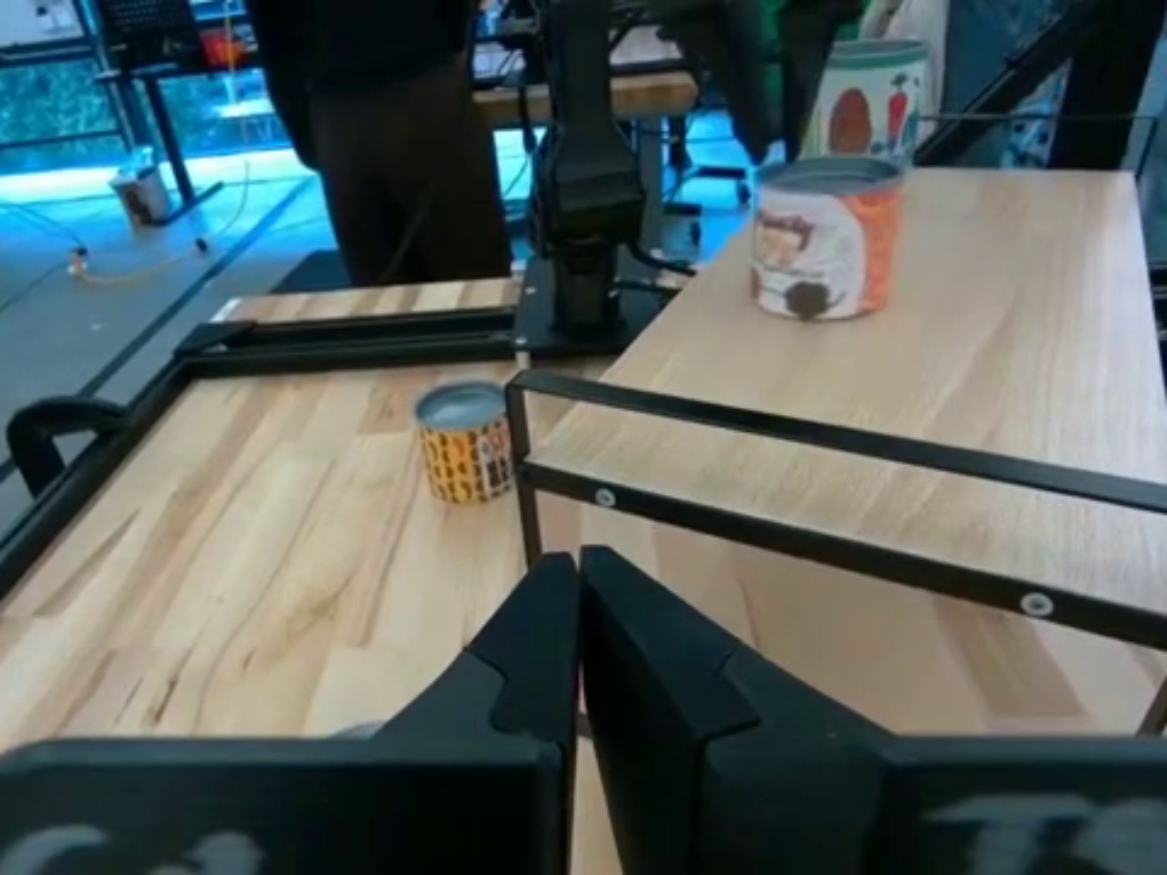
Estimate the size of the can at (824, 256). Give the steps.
True size ≈ 7.2 cm
Edges: (821, 320), (831, 158)
Size in pixels = sqrt((831 - 821)^2 + (320 - 158)^2) = 162 px
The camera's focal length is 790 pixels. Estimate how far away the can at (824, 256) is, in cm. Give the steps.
Distance = focal length * true size / size in pixels = 790 * 7.2 / 162 = 35.1 cm
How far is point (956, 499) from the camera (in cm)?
24.3
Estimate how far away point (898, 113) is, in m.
0.426
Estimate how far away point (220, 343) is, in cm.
72.5
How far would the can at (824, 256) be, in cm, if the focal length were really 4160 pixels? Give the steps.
Distance = focal length * true size / size in pixels = 4160 * 7.2 / 162 = 184.9 cm
